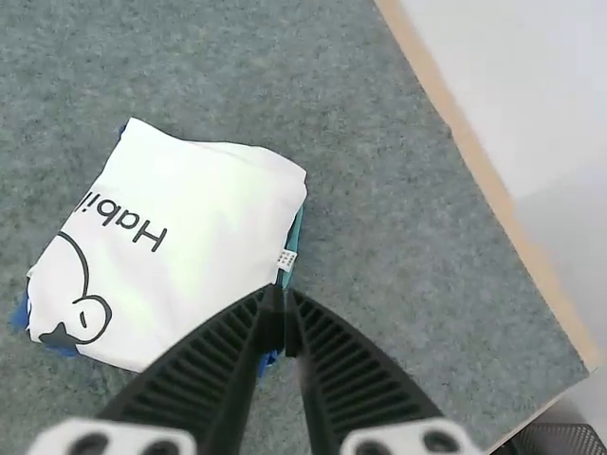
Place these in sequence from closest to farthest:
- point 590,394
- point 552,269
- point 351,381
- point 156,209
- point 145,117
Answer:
point 351,381
point 156,209
point 145,117
point 552,269
point 590,394

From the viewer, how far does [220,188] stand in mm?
295

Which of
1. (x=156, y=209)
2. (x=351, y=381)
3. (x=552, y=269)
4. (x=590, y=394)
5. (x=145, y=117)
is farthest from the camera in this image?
(x=590, y=394)

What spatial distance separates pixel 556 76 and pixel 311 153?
0.248 metres

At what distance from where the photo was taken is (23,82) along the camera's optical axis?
355 millimetres

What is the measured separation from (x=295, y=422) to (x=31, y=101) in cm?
33.6

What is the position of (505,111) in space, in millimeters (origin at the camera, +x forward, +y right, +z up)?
(471, 211, 128)

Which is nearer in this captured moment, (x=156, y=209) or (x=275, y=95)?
(x=156, y=209)

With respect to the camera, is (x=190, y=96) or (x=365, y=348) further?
(x=190, y=96)

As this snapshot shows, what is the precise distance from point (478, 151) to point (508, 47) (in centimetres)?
11.2

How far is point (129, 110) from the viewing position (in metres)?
0.378

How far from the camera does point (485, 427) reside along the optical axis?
0.385 meters

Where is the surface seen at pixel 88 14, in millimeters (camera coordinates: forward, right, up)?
(396, -208, 198)

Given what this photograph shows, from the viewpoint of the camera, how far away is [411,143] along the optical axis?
471 mm

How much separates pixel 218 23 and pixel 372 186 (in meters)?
0.231

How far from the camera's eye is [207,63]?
1.382ft

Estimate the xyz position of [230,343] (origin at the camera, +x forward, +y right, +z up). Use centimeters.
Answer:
(10.7, -2.1, -2.9)

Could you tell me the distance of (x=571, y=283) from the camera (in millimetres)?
468

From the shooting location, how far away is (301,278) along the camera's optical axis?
37.7cm

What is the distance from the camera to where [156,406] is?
0.083 m

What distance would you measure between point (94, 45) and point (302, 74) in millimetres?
198

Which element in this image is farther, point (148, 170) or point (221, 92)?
point (221, 92)

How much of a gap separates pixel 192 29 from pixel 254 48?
2.50 inches
